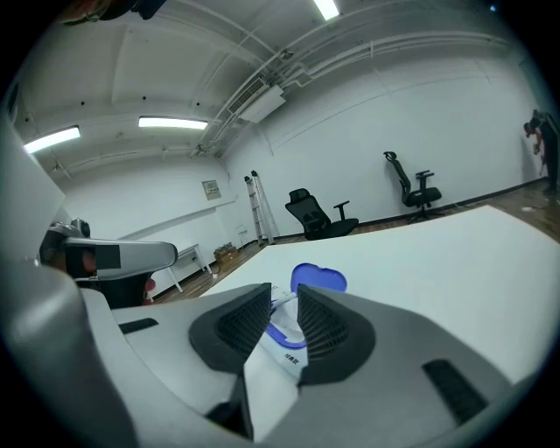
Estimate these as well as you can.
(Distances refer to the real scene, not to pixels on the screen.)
range point (372, 247) to point (346, 200): 2.25 m.
depth reading for the small white tuft seen at (282, 301): 0.19 m.
distant one of point (199, 205), point (346, 200): Point (199, 205).
viewer distance to point (372, 247): 0.31 m.
direct distance point (311, 121)–point (265, 158): 1.34 m.
distance camera to point (311, 121): 2.15 m.
closest to lens, point (265, 158) or point (262, 113): Point (262, 113).
